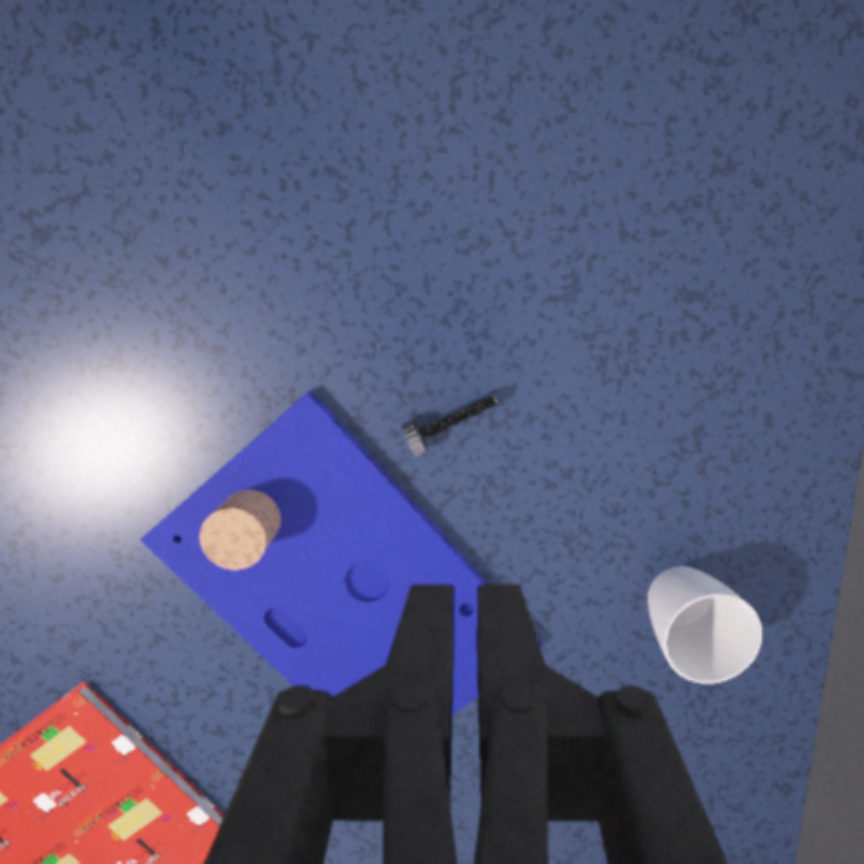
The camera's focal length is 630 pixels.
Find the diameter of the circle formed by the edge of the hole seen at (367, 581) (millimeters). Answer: approximately 25 mm
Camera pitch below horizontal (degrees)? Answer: approximately 77°
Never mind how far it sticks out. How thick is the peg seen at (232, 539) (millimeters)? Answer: approximately 33 mm
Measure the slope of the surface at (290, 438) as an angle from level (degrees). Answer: approximately 0°
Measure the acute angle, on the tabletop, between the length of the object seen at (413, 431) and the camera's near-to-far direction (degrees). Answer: approximately 60°
